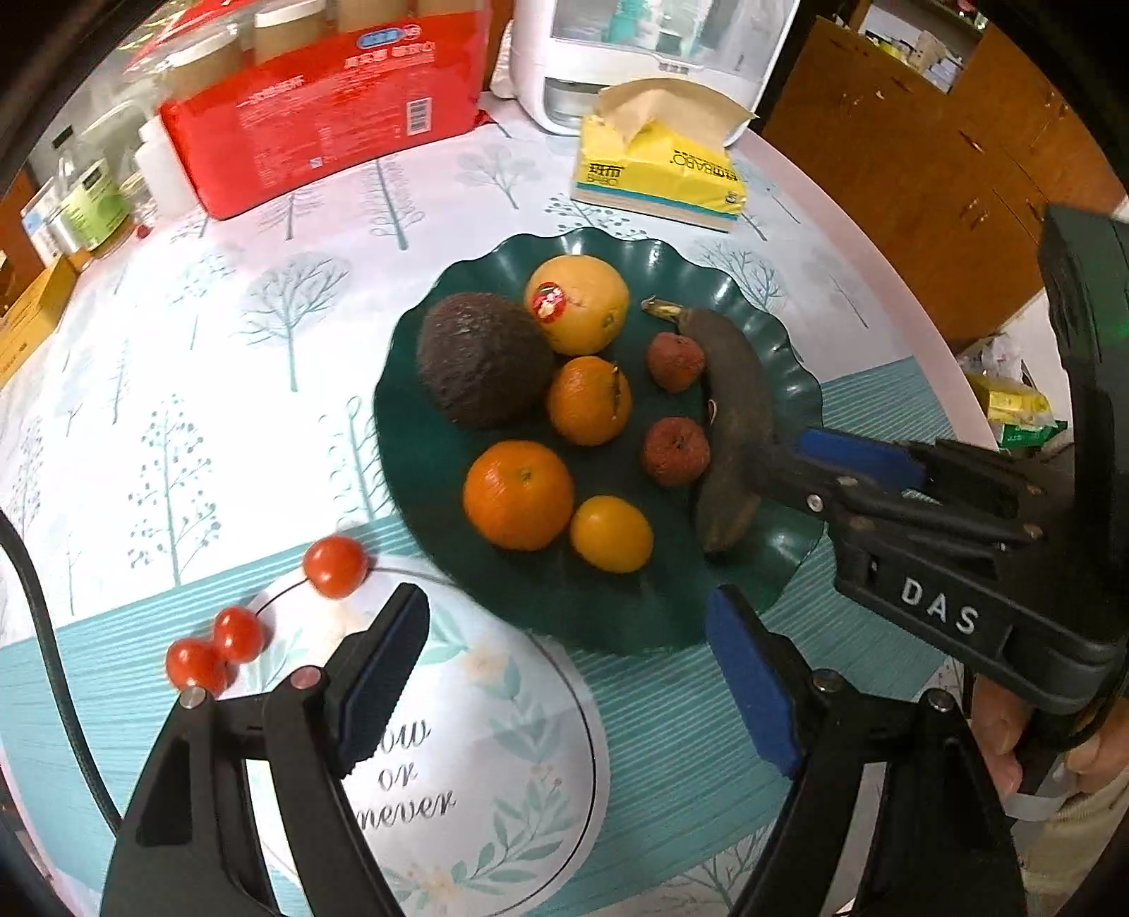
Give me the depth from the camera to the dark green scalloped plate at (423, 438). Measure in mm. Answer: Its depth is about 184 mm.
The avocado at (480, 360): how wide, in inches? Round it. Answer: About 2 in across.
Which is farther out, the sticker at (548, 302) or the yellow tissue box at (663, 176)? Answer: The farther one is the yellow tissue box.
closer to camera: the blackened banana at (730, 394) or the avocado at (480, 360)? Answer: The avocado is the nearer one.
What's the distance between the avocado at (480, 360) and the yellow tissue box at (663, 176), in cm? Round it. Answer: Best guess: 22 cm.
